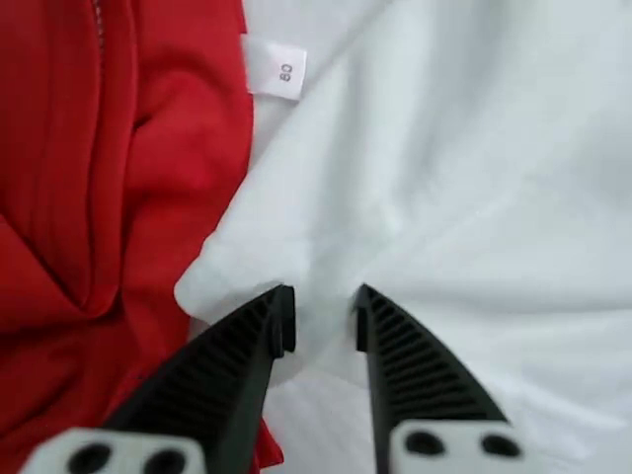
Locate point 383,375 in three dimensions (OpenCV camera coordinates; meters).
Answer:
(0.014, 0.029, 0.095)

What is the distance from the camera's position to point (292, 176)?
0.434ft

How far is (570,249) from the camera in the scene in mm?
138

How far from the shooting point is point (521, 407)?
15.9 cm

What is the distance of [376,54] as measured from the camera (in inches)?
4.78

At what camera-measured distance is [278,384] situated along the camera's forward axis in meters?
0.17

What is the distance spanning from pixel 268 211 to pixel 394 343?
0.182ft

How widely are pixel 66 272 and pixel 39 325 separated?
1.9 centimetres

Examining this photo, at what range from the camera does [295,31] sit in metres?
0.12

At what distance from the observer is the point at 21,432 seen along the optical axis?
15.9 centimetres

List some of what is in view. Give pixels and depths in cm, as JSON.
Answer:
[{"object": "crumpled thin-fabric white shirt", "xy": [444, 147], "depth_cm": 13.0}, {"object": "small white sewn-in label", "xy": [275, 69], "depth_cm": 12.5}, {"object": "bunched soft red shirt", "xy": [99, 197], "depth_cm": 12.7}]

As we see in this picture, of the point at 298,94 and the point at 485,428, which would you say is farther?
the point at 298,94

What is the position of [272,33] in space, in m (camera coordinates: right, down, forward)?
(-0.012, -0.057, 0.124)

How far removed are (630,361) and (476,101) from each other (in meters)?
0.10

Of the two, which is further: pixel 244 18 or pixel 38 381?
pixel 38 381

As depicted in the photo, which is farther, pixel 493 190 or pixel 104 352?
pixel 104 352

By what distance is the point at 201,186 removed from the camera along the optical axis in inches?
5.30

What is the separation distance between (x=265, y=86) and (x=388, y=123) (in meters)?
0.04
